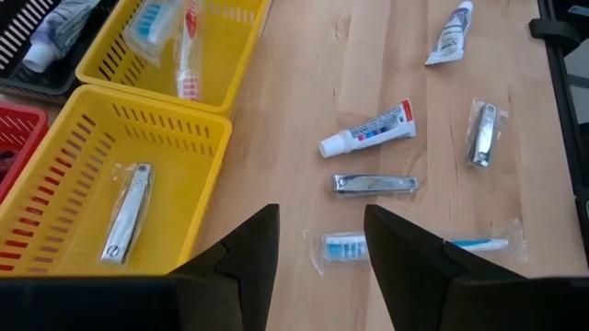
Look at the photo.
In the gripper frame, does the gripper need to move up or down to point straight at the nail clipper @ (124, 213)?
Down

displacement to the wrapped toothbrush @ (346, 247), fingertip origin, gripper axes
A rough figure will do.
Right 3 cm; down 8 cm; forward 10 cm

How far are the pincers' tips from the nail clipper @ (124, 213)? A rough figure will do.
18 cm

